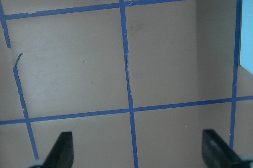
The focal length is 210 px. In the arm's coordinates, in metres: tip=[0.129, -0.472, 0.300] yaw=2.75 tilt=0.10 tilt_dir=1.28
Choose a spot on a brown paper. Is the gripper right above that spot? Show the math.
Brown paper: at (124, 63)
Where the gripper would land: (124, 55)
Gap right in the picture ≈ -0.001 m
Gap up in the picture ≈ -0.019 m
Picture right, in the arm's axes = (cos(yaw), sin(yaw)) = (cos(2.75), sin(2.75)) = (-0.924, 0.382)
Picture up, in the arm's axes = (-sin(yaw), cos(yaw)) = (-0.382, -0.924)
Move = gap right · picture right + gap up · picture up = -0.001 · (-0.924, 0.382) + (-0.019) · (-0.382, -0.924) = (0.008, 0.017) m
New position = tip + move = (0.129, -0.472) + (0.008, 0.017) = (0.137, -0.455) m
Length of the move = √(0.008² + 0.017²) = 0.019 m
Lined up (within 0.02 m)? 0.019 < 0.02, so yes
